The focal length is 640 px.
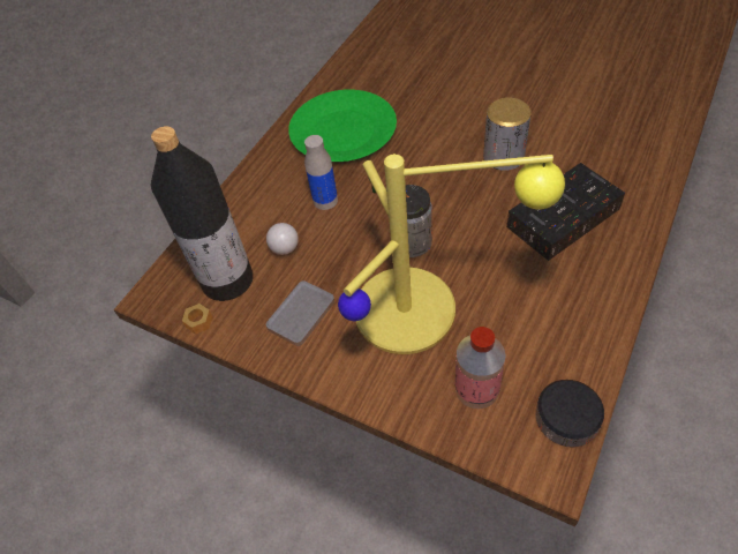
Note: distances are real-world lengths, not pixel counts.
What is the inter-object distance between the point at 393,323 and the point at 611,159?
0.521 metres

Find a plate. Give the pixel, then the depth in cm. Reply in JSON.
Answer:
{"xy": [344, 124], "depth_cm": 126.3}

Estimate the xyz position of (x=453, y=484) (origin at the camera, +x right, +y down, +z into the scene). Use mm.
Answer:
(213, 519, 1604)

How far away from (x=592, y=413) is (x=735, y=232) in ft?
4.838

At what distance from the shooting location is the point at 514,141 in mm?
1096

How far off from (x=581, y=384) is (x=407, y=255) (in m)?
0.291

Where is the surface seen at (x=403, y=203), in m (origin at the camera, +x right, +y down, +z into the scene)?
(0.042, -0.090, 0.786)

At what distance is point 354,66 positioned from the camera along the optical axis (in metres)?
1.379

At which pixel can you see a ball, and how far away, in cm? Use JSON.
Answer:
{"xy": [354, 305], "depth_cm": 80.6}

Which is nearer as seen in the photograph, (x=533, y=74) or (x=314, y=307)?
(x=314, y=307)

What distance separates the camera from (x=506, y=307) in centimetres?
98.2

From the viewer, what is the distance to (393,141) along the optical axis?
122.7 centimetres

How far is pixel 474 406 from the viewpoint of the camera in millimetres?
884

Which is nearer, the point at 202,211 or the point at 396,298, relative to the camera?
the point at 202,211

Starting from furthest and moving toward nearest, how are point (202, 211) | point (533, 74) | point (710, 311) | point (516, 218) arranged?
point (710, 311)
point (533, 74)
point (516, 218)
point (202, 211)

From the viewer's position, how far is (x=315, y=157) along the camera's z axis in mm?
1046

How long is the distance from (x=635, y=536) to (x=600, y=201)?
896 millimetres

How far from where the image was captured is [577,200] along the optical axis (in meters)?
1.044

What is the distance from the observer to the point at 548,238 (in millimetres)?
1002

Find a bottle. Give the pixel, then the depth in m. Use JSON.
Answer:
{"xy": [200, 218], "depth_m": 0.882}
